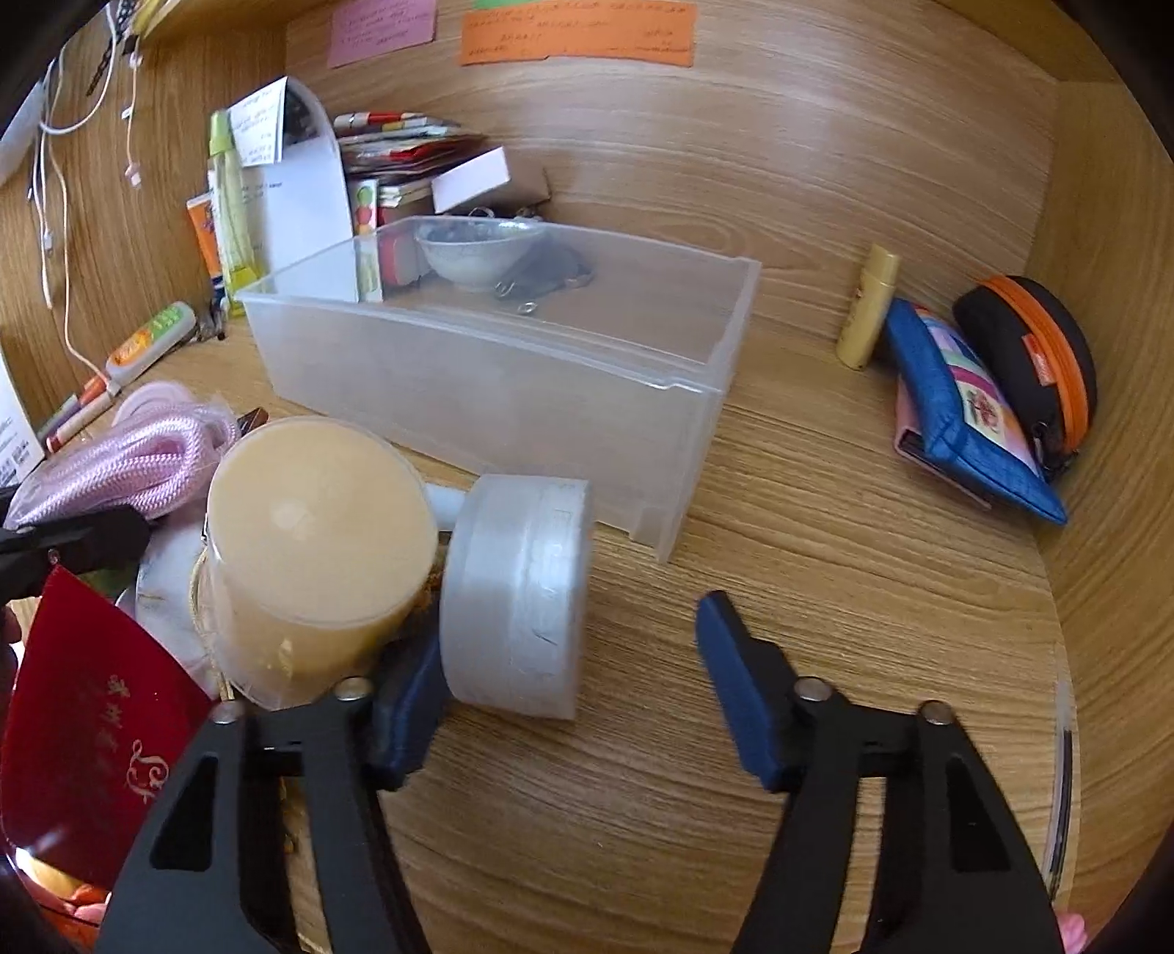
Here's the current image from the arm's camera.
Ranked by vertical place in the image, with rank 1 nearest the top edge, which of the white round jar or the blue pouch has the higher-numbered rank?
the white round jar
If a box is put right beside the yellow tube on its right-hand side in the picture, is it horizontally closer to the white round jar than the yellow tube is?
no
If the two objects were slid sideways until they lined up along the camera's line of sight, which would be blocked from view, the blue pouch or the white round jar?
the blue pouch
Under the convention that brightness falls off with distance from the lens in a depth image, which object shows up more dimly, the blue pouch or the white round jar?
the blue pouch
Leave the rightmost of the two items and take the other. Which one gets taken, the cream cylinder at 316,543 or the blue pouch?
the cream cylinder
If motion from the yellow tube's position to the white round jar's position continued one more equal step, would it end up to the left or right of the white round jar?
left
